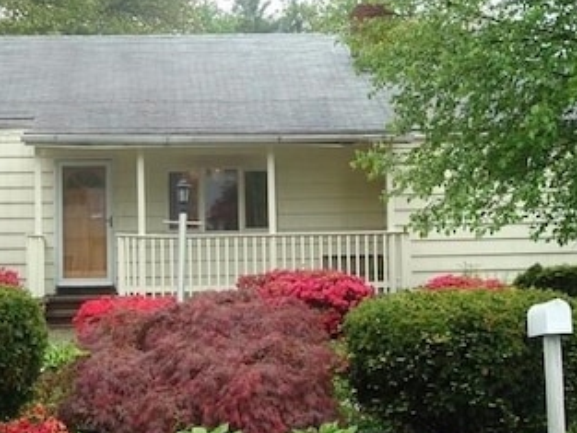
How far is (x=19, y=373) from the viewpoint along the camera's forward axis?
20.0ft

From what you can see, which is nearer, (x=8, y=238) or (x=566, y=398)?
(x=566, y=398)

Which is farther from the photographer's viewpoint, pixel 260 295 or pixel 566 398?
pixel 260 295

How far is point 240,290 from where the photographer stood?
33.2ft

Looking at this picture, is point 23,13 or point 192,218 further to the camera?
point 23,13

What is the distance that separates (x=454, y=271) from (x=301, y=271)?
405 cm

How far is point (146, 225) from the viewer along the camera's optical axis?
1491 cm

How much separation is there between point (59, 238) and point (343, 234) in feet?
14.3

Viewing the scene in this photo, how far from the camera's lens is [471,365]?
618 centimetres

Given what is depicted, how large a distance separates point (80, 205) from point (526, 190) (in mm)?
7632

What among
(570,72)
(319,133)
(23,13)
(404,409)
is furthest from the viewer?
(23,13)

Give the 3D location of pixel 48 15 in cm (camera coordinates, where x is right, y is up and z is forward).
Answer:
(-747, 627, 2945)

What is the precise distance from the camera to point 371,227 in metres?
15.1

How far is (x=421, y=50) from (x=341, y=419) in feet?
14.1

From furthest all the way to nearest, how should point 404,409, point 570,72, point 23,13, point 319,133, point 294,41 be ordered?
1. point 23,13
2. point 294,41
3. point 319,133
4. point 570,72
5. point 404,409

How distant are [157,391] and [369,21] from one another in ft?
21.0

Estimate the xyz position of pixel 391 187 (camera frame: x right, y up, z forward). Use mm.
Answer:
(1335, 386, 12672)

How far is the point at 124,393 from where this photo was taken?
6774mm

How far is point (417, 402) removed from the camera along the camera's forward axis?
630 cm

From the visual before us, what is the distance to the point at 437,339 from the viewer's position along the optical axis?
6148 millimetres

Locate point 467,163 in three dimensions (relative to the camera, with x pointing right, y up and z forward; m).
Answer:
(1.77, 0.53, 9.73)

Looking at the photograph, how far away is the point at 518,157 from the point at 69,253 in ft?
25.1

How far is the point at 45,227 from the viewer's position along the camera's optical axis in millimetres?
14339
